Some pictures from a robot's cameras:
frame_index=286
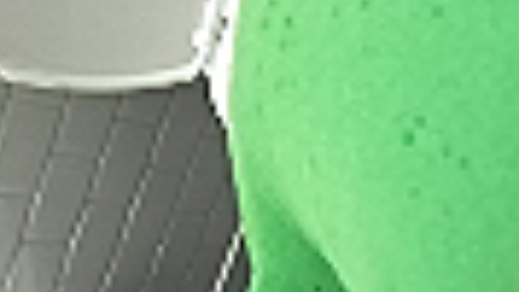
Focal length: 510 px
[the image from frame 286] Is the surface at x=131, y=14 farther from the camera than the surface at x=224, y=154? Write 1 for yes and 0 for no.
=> 0
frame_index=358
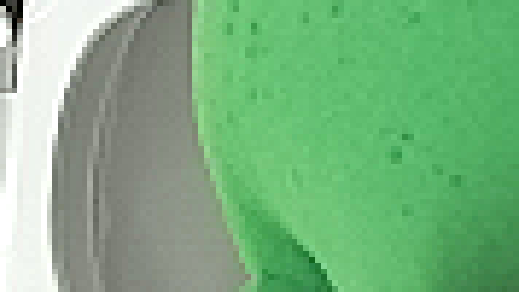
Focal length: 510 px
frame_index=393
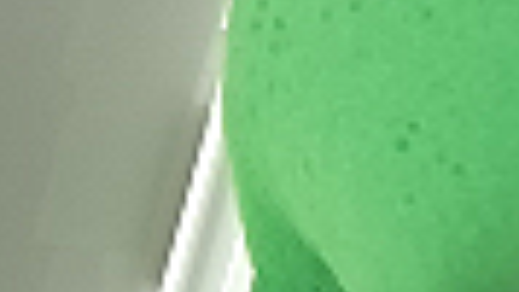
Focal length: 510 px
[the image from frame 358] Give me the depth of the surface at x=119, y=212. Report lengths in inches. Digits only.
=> 18.4
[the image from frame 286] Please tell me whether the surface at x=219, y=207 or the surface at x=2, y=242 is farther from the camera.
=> surface at x=219, y=207
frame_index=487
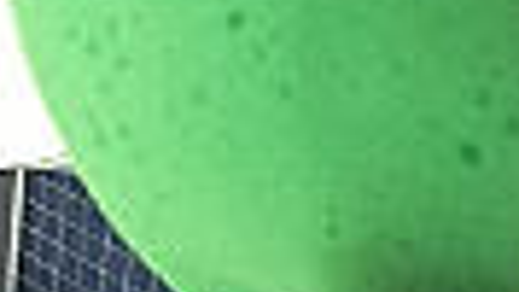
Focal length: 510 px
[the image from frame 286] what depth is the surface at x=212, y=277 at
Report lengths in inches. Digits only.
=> 44.3
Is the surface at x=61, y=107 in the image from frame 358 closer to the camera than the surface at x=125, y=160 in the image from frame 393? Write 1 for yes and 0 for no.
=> 0
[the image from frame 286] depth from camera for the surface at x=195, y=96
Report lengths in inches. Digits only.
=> 37.2
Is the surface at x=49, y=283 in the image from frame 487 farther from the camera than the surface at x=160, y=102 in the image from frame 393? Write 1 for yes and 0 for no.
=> 1
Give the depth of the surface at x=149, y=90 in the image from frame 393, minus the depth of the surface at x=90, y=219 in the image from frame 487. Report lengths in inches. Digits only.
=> -26.3
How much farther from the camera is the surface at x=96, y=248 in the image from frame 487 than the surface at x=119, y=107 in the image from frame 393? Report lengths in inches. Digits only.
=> 26.5
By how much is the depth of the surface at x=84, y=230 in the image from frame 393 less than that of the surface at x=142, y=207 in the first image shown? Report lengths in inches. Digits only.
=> 29.1
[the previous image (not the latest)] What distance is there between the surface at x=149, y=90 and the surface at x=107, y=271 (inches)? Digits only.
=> 3.5
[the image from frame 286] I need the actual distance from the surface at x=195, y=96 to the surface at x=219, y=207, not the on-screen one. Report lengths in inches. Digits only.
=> 9.7
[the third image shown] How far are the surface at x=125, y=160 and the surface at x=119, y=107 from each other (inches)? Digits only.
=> 1.0
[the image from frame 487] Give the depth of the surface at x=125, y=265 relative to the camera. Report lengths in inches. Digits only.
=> 34.9
